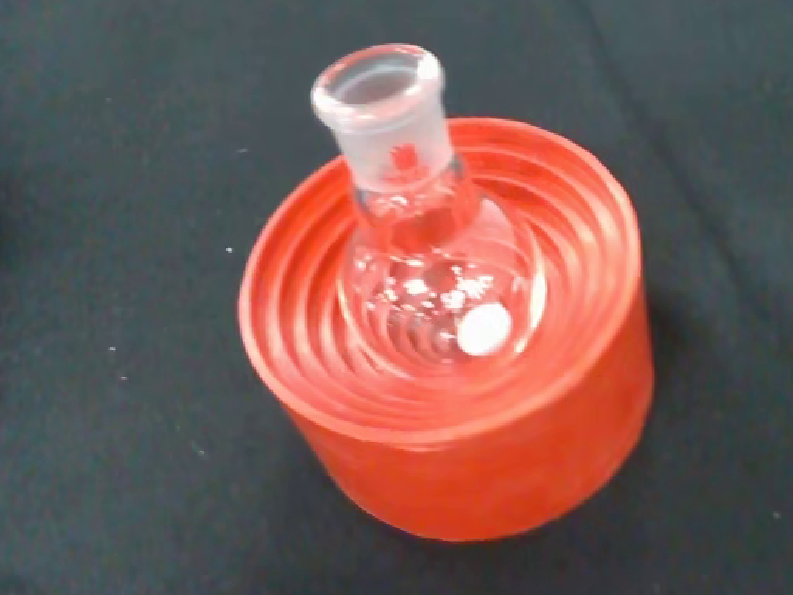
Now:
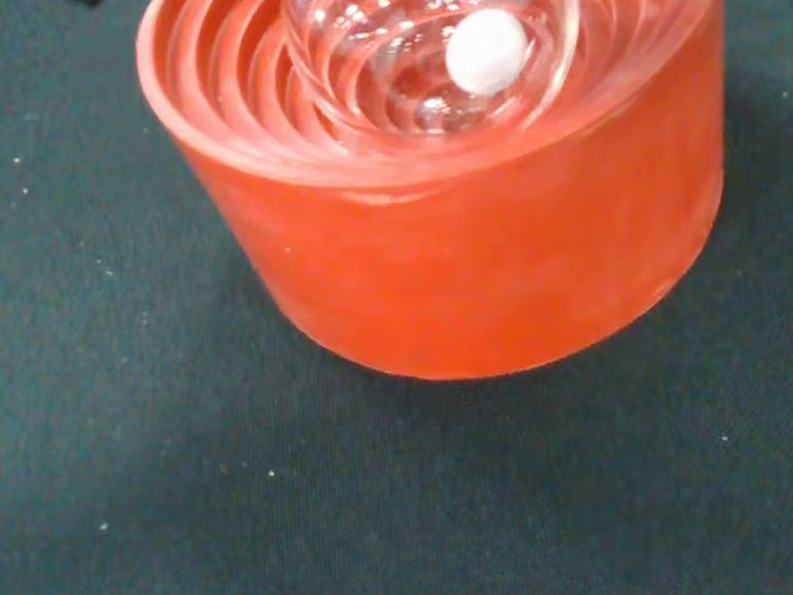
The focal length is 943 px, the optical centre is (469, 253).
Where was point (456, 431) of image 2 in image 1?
[470, 582]
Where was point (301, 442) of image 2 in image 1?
[360, 592]
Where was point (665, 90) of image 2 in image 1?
[602, 365]
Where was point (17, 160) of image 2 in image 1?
[113, 349]
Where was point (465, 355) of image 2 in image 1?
[475, 528]
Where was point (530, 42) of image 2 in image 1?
[512, 318]
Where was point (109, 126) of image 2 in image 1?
[187, 322]
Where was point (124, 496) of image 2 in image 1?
out of view
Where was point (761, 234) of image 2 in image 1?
[680, 424]
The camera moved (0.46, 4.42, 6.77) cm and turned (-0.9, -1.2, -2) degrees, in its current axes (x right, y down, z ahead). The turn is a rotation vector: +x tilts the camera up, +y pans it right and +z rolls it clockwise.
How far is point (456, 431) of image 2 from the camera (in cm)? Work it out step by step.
Match in image 1: (470, 582)
Lens distortion: small
With the camera's turn undone = (470, 582) rotated by (0.9, 1.2, 2) degrees = (479, 566)
Shift in y = 566 - 431 = 135 px
Pixels from centre = 566 - 253 = 313 px
Depth = (focal length · move down - pixels from centre · move ahead) / shift = (943 · 4.42 - 313 · 6.77) / 135 = (4168.06 - 2119.01) / 135 = 2049.05 / 135 = 15.2 cm
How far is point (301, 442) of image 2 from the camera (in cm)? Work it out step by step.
Match in image 1: (360, 592)
Lens distortion: small
With the camera's turn undone = (360, 592) rotated by (0.9, 1.2, 2) degrees = (369, 571)
Shift in y = 571 - 442 = 129 px
Pixels from centre = 571 - 253 = 318 px
Depth = (focal length · move down - pixels from centre · move ahead) / shift = (943 · 4.42 - 318 · 6.77) / 129 = (4168.06 - 2152.86) / 129 = 2015.2 / 129 = 15.6 cm
